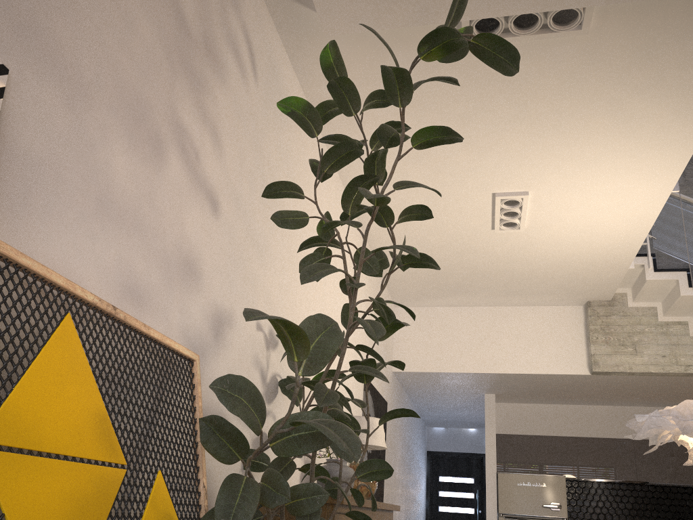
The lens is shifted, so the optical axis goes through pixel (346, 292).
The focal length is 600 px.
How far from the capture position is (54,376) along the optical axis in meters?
1.38

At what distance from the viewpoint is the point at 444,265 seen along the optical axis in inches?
243

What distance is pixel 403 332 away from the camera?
7.38 metres

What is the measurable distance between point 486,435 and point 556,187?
169 inches

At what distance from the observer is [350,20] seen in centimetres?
302

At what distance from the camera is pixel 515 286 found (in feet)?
21.6

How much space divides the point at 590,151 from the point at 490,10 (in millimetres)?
1632

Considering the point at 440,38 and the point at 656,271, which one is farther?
the point at 656,271

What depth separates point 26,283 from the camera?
4.78ft

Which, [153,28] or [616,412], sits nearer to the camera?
[153,28]

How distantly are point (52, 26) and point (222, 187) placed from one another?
41.8 inches

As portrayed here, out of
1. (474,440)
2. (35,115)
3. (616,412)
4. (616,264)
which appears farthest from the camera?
(474,440)

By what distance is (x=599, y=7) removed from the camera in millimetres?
2999

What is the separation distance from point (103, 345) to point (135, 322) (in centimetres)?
11

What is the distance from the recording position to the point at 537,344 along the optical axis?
6.98 meters

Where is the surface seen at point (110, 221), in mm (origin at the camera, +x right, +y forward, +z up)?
(-705, 1792, 215)

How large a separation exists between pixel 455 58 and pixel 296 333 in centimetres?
143

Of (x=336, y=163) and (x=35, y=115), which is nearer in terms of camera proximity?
(x=35, y=115)

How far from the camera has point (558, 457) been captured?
26.0ft

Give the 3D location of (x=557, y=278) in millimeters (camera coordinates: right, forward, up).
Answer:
(2224, 6301, 151)

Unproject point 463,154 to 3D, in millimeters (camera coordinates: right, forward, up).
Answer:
(839, 4281, 987)

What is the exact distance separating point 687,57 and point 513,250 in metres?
2.61

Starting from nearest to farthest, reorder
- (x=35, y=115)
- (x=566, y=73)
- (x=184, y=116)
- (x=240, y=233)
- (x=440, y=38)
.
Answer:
(x=35, y=115) → (x=440, y=38) → (x=184, y=116) → (x=240, y=233) → (x=566, y=73)
